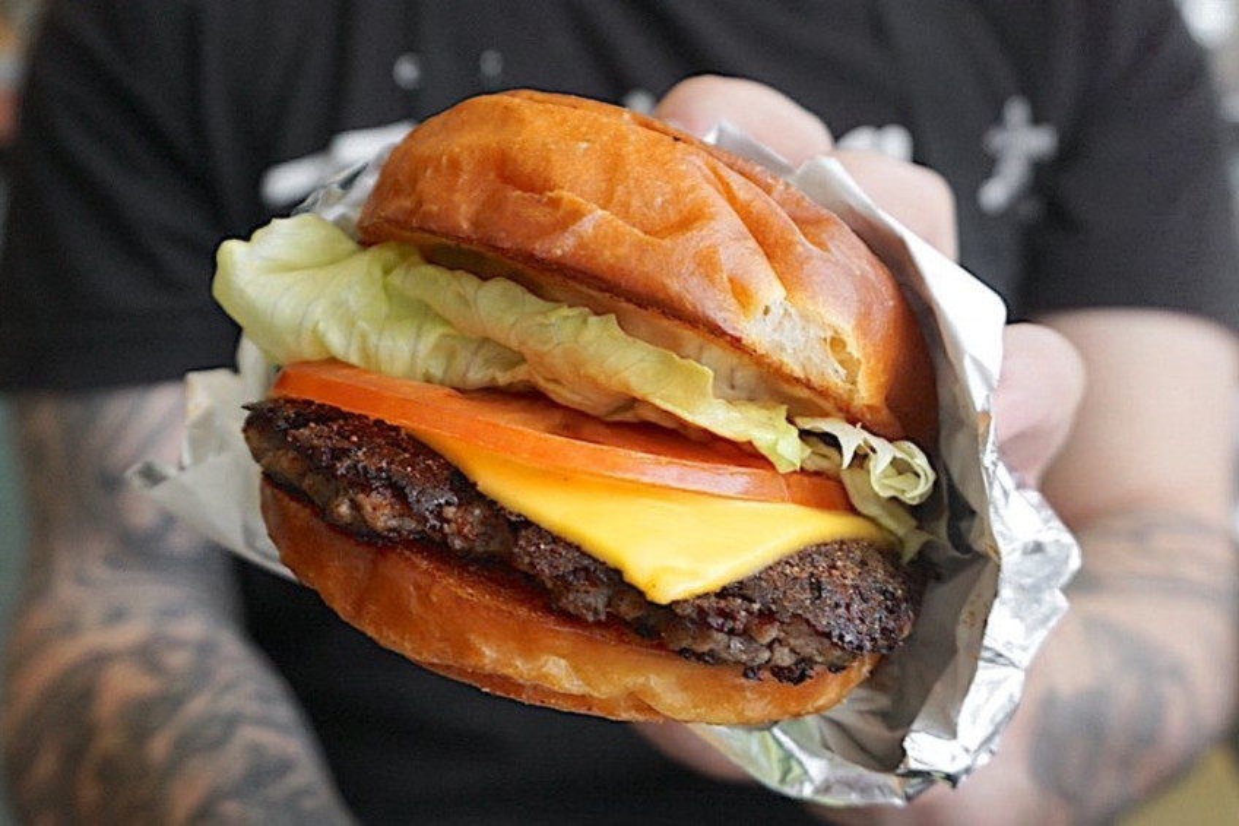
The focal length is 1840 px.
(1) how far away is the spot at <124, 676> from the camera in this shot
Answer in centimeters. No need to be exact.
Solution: The spot at <124, 676> sits about 46 centimeters away.
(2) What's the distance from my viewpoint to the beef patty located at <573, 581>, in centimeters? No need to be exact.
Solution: Depth: 30 centimeters.
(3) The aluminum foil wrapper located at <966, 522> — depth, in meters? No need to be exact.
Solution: Its depth is about 0.34 meters.
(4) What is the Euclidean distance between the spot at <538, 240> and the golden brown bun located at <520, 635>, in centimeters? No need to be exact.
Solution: Approximately 7 centimeters.
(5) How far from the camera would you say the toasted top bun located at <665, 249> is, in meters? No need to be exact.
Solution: About 0.30 meters.
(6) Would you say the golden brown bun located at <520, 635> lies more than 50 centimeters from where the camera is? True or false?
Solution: false
